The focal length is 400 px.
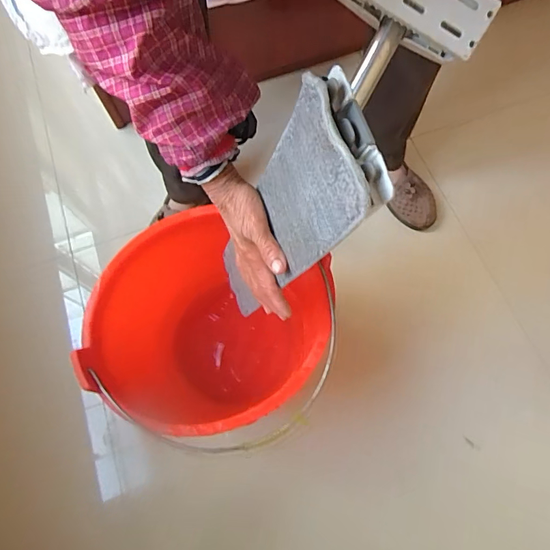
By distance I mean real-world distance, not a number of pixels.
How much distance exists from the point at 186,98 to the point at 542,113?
165.8 centimetres

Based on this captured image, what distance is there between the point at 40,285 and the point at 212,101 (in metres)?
1.48

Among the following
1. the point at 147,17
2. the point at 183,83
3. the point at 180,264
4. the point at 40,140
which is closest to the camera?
the point at 147,17

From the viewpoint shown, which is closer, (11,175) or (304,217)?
(304,217)

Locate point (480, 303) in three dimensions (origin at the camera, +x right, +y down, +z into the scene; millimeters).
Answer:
(419, 59, 824)

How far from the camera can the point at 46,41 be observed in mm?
671

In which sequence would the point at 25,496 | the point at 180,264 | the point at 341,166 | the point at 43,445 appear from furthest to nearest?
the point at 43,445 → the point at 25,496 → the point at 180,264 → the point at 341,166

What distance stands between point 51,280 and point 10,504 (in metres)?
0.84

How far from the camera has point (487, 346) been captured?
31.32 inches

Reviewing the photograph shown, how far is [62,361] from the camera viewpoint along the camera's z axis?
1.51 meters

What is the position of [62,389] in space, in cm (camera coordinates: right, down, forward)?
(-75.4, 40.6, 143.4)

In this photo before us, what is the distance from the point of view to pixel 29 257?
153.5 centimetres

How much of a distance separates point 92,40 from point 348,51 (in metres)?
0.81

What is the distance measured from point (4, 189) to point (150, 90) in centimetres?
146.8

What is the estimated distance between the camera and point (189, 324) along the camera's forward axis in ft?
2.41

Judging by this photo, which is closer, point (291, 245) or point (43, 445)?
point (291, 245)

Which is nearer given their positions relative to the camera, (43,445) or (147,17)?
(147,17)

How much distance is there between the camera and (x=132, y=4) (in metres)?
0.31

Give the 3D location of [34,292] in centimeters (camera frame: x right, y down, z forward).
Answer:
(-89.0, 6.4, 149.2)

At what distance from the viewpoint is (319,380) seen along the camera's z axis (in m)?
0.50

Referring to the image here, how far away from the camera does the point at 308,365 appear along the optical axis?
0.51 meters

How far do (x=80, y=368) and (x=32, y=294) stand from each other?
3.904 feet

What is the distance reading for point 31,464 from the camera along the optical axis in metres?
1.19
